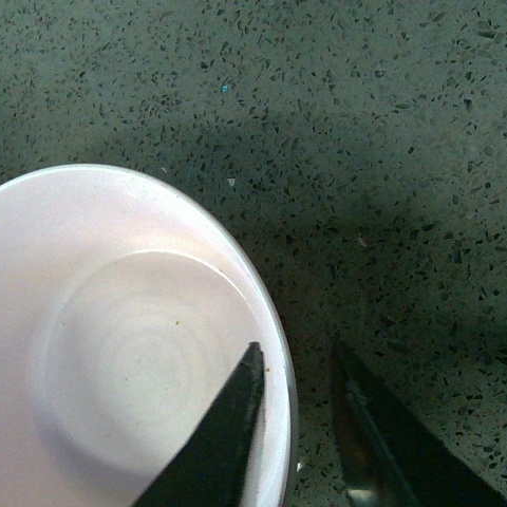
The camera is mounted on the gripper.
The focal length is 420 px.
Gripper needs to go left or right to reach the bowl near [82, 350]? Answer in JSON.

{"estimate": "left"}

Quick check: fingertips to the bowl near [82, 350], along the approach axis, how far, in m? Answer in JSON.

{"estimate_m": 0.033}

